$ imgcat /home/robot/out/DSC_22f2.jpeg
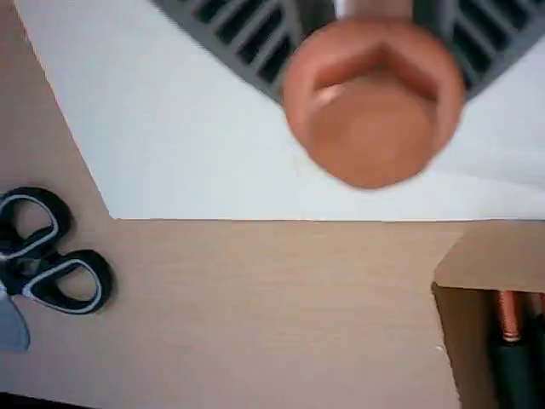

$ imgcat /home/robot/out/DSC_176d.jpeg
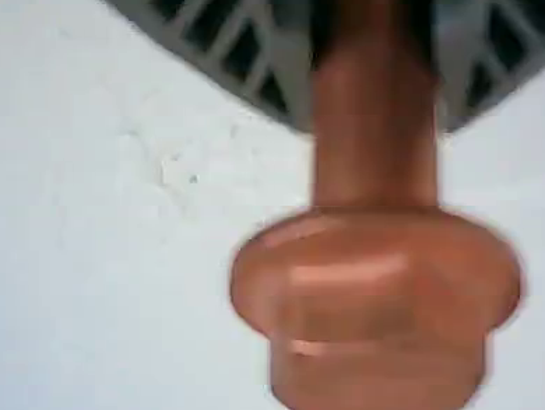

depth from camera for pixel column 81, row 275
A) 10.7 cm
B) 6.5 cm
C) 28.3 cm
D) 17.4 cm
C
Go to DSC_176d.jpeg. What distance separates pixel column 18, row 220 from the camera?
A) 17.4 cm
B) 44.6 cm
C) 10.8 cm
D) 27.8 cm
D
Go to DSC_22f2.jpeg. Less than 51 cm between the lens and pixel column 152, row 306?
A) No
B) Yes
B
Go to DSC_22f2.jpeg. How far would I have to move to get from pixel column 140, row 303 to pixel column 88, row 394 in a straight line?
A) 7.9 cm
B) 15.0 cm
A
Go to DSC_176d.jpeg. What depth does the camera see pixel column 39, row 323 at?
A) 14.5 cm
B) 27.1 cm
B
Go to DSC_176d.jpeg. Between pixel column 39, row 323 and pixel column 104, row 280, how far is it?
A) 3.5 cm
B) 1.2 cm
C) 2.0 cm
A
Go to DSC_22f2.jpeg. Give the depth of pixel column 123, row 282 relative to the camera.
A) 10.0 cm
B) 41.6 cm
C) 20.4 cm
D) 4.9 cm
C
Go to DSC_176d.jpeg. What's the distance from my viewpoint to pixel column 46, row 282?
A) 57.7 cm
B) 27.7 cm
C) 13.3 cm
B
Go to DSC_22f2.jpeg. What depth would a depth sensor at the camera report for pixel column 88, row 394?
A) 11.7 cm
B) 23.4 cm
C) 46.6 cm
B
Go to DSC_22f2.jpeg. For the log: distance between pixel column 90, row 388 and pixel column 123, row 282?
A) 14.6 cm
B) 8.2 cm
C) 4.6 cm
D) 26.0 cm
B
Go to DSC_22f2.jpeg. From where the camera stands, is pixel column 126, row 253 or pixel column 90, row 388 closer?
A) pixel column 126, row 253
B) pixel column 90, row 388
A
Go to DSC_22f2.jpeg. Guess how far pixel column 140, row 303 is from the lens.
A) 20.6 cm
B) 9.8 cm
A
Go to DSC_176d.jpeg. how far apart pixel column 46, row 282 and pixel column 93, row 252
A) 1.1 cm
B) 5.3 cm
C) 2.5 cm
C
